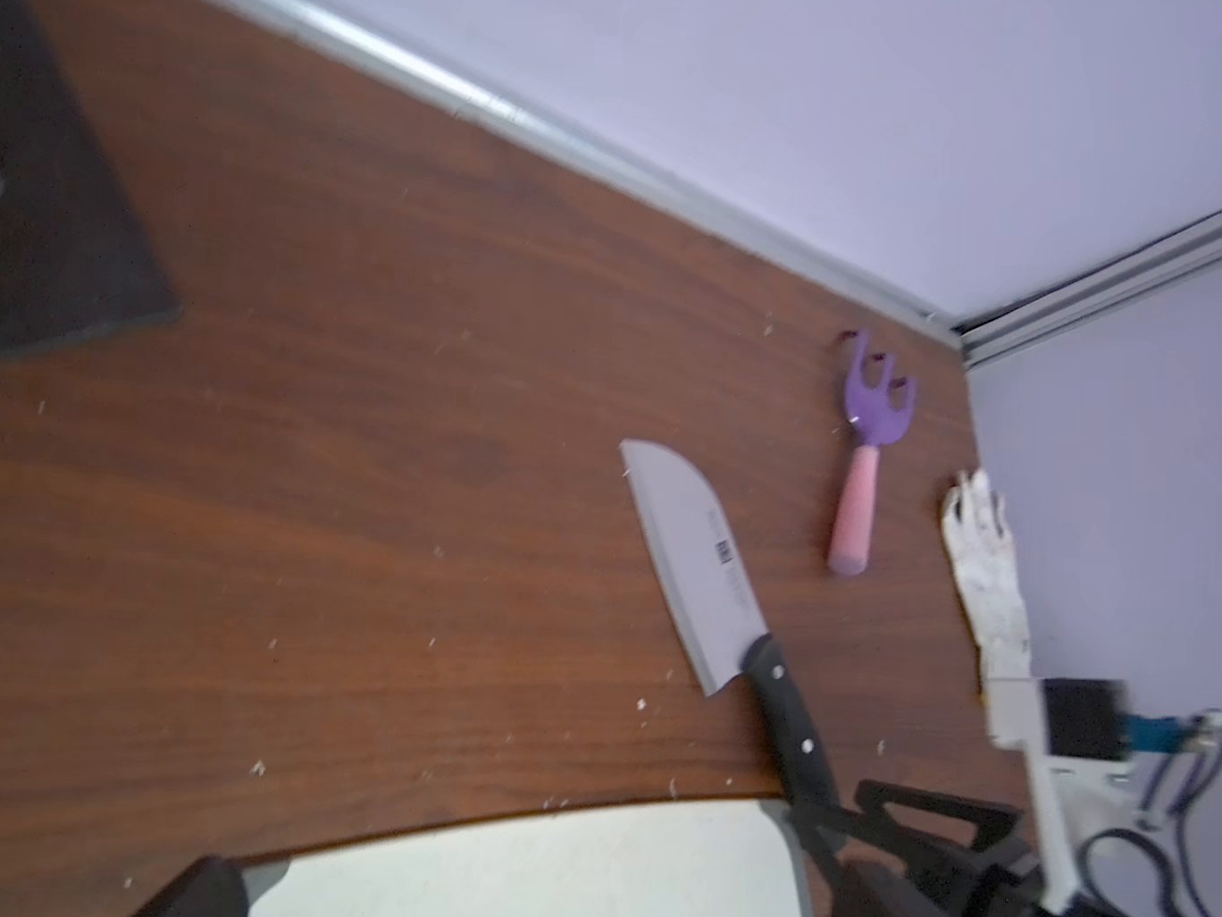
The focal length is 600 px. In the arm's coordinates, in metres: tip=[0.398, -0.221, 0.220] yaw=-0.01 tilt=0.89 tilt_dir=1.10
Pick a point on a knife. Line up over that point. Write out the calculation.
Knife: pixel (730, 644)
Spot straight below the gripper: (318, 773)
Offset right in the picture ≈ 0.241 m
Offset up in the picture ≈ 0.063 m
Picture right, in the arm's axes = (cos(yaw), sin(yaw)) = (cos(-0.01), sin(-0.01)) = (1.000, -0.010)
Picture up, in the arm's axes = (-sin(yaw), cos(yaw)) = (0.010, 1.000)
Move = offset right × picture right + offset up × picture up = 0.241 × (1.000, -0.010) + 0.063 × (0.010, 1.000) = (0.242, 0.061) m
Goal = tip + move = (0.398, -0.221) + (0.242, 0.061) = (0.640, -0.160) m
Distance to move = √(0.242² + 0.061²) = 0.250 m
Lined up already (within 0.02 m)? 0.250 ≥ 0.02, so no
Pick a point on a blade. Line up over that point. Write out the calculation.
Blade: pixel (694, 551)
Spot straight below the gripper: (318, 773)
Offset right in the picture ≈ 0.216 m
Offset up in the picture ≈ 0.116 m
Picture right, in the arm's axes = (cos(yaw), sin(yaw)) = (cos(-0.01), sin(-0.01)) = (1.000, -0.010)
Picture up, in the arm's axes = (-sin(yaw), cos(yaw)) = (0.010, 1.000)
Move = offset right × picture right + offset up × picture up = 0.216 × (1.000, -0.010) + 0.116 × (0.010, 1.000) = (0.217, 0.114) m
Goal = tip + move = (0.398, -0.221) + (0.217, 0.114) = (0.615, -0.107) m
Distance to move = √(0.217² + 0.114²) = 0.245 m
Lined up already (within 0.02 m)? 0.245 ≥ 0.02, so no
